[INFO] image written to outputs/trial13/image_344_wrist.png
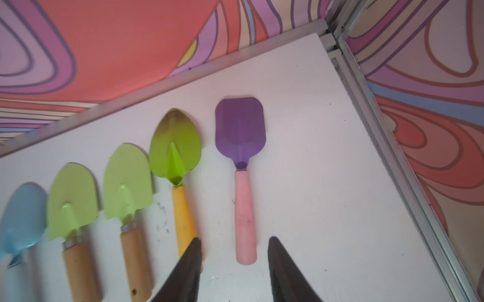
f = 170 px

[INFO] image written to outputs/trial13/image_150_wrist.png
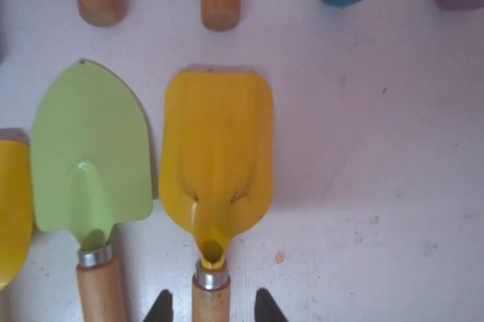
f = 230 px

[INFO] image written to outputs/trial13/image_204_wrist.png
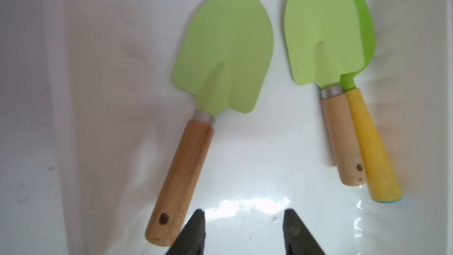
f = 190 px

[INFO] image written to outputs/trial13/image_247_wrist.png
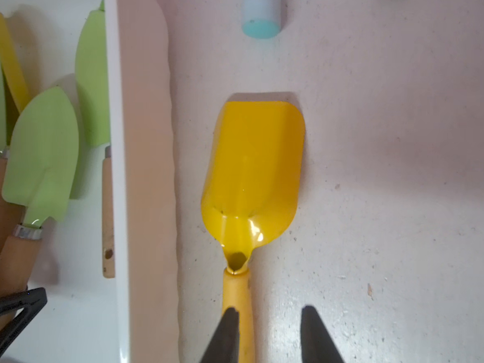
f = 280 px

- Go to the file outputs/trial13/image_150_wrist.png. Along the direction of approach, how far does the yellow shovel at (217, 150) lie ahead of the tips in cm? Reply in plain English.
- The approach depth from the fingertips to the yellow shovel at (217, 150) is about 5.5 cm.
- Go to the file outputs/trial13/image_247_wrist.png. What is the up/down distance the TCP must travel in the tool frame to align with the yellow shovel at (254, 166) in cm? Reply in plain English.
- In the end effector frame, the vertical misalignment between the approach axis and the yellow shovel at (254, 166) is 1.0 cm up.
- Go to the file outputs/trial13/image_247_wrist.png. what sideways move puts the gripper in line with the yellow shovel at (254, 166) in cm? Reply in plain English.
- For the fingers to line up with the yellow shovel at (254, 166), the hand should shift 1.1 cm left.
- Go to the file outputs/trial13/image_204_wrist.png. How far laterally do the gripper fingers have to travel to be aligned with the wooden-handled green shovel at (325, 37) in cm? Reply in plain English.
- The lateral shift required before the jaws line up with the wooden-handled green shovel at (325, 37) is 7.7 cm right.
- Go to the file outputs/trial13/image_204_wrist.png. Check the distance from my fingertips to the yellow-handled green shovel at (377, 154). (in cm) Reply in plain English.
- The separation between the fingertips and the yellow-handled green shovel at (377, 154) measures 14.2 cm.
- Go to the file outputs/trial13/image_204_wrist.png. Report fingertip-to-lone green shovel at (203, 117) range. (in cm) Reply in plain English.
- The gap between the jaw tips and the lone green shovel at (203, 117) is about 7.6 cm.
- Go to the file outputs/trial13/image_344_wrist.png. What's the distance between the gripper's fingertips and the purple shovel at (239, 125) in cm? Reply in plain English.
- Distance from the fingertips to the purple shovel at (239, 125): 15.1 cm.
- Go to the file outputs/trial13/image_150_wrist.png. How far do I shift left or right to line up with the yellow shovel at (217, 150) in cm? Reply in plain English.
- The off-center distance of the yellow shovel at (217, 150) from the gripper centerline is 0.1 cm right.
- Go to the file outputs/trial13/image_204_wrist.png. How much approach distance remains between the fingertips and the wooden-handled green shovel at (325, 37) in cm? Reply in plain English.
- The forward distance from the fingertips along the approach axis to the wooden-handled green shovel at (325, 37) is 12.6 cm.
